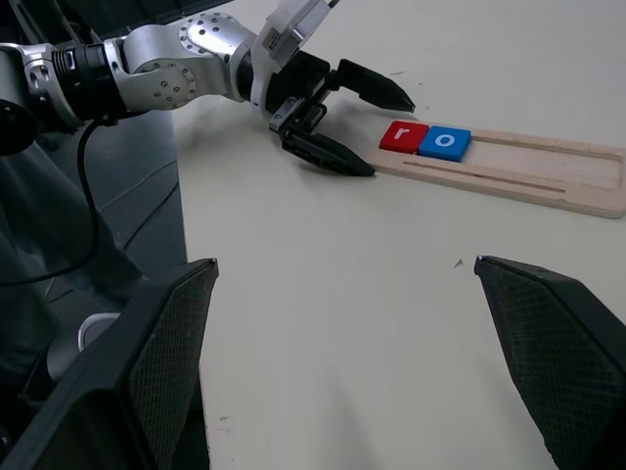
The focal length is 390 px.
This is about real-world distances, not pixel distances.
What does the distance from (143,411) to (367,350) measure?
0.168m

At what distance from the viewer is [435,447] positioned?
174 mm

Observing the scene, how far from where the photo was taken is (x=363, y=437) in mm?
187

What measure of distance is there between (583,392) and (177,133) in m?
0.425

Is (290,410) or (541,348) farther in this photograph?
(290,410)

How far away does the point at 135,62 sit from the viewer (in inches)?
12.78

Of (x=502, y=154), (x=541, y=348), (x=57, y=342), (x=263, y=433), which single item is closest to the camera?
(x=541, y=348)

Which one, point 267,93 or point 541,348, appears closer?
point 541,348

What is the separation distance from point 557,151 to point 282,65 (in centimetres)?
20.7

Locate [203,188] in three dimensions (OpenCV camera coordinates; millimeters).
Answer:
(-93, -42, 347)

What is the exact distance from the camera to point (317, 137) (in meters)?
0.304

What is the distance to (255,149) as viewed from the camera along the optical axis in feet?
1.203

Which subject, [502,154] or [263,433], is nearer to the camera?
[263,433]

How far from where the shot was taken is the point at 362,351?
21.4 centimetres

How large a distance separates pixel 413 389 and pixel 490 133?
202 millimetres

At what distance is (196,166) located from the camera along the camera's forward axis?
372 millimetres

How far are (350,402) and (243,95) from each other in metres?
0.275

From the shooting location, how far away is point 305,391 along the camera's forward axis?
0.210 m

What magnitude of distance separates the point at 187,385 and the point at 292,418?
0.141 metres

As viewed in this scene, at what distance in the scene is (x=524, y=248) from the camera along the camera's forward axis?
23.1 centimetres

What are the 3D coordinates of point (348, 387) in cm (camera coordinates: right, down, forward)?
(2.2, 8.1, 20.4)

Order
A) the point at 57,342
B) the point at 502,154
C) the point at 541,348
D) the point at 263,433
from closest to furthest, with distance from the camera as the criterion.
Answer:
the point at 541,348, the point at 263,433, the point at 502,154, the point at 57,342

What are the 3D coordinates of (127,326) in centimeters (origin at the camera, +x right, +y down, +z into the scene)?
(-3.1, 1.6, 6.6)
